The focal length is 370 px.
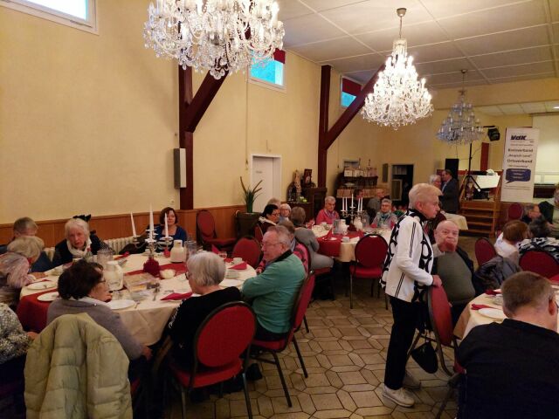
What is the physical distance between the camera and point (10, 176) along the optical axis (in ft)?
13.6

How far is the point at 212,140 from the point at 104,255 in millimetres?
3985

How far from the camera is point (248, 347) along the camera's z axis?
2426 mm

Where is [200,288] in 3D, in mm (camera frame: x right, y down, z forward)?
(-488, 488, 2303)

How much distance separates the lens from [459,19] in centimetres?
595

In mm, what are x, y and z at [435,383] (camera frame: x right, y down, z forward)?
(1295, 1447, 3098)

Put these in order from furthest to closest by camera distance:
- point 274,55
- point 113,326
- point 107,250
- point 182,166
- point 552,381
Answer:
point 274,55
point 182,166
point 107,250
point 113,326
point 552,381

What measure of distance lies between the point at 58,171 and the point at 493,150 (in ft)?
53.2

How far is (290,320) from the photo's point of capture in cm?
269

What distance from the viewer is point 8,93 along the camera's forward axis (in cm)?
407

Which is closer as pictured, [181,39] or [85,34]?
[181,39]

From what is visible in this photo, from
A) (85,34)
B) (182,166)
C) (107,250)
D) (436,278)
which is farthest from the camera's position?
(182,166)

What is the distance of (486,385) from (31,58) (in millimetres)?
5155

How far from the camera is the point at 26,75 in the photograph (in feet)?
13.8

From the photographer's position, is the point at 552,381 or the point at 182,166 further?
the point at 182,166

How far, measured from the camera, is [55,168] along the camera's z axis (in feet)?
14.9

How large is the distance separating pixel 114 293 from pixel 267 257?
1.11 m

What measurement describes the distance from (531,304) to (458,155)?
13.6 meters

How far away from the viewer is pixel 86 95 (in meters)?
4.77

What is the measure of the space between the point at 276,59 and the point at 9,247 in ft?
20.3

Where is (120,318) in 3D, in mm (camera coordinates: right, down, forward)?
(-912, 626, 2146)

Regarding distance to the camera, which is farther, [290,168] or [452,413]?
[290,168]

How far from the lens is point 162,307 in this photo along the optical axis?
245 centimetres
